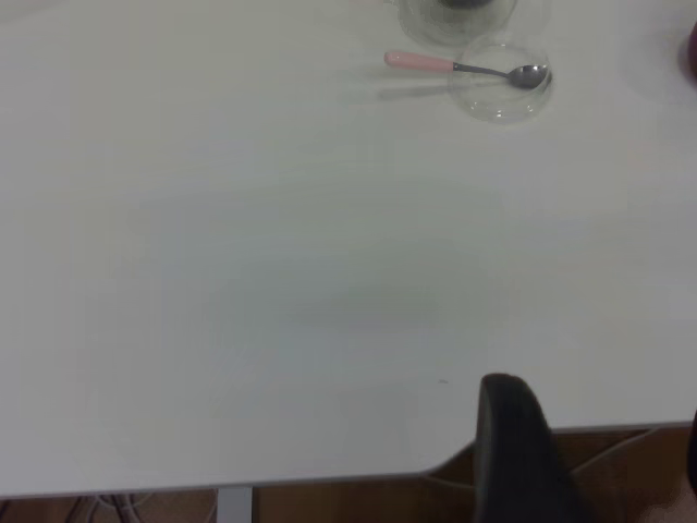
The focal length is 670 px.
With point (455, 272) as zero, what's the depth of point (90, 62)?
approx. 100 mm
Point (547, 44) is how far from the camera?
approx. 608 mm
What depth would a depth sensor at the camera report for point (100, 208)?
approx. 544 mm
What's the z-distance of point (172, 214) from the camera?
approx. 540 mm
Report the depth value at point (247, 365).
approx. 483 mm
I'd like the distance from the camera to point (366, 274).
approx. 513 mm
